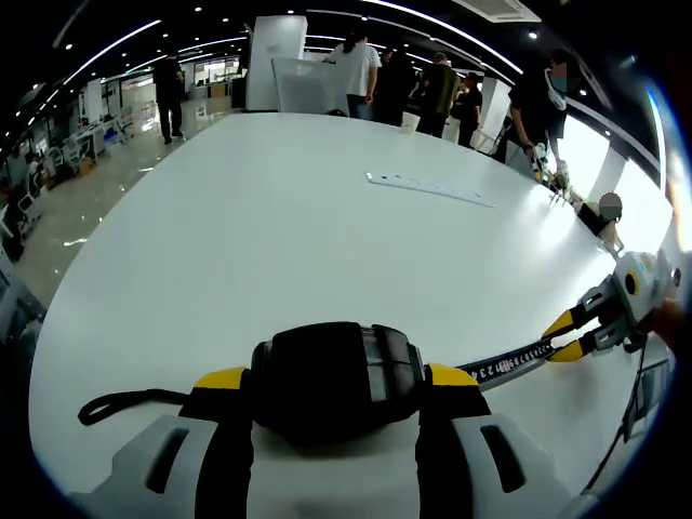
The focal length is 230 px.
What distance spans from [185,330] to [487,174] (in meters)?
0.850

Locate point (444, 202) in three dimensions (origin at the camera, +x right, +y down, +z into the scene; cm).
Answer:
(18.7, -10.9, 37.2)

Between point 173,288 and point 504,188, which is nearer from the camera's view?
point 173,288

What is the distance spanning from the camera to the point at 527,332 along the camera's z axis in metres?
0.197

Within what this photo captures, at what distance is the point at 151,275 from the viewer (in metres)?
0.179

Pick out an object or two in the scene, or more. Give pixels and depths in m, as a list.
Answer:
- case (336, 378): 0.070 m

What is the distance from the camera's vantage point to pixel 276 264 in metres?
0.216

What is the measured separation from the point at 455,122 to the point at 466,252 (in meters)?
3.782

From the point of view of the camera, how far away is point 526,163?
0.901 meters

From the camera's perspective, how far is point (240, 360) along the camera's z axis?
5.76 inches

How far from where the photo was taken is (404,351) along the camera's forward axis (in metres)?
0.083

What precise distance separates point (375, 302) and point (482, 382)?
124 mm

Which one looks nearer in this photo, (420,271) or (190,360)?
(190,360)

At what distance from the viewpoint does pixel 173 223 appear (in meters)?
0.236

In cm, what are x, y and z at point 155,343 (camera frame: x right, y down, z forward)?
(-15.7, 6.8, 13.5)

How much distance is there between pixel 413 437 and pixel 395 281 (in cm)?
14.7

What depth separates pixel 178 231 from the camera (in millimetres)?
227

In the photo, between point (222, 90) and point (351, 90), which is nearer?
point (351, 90)
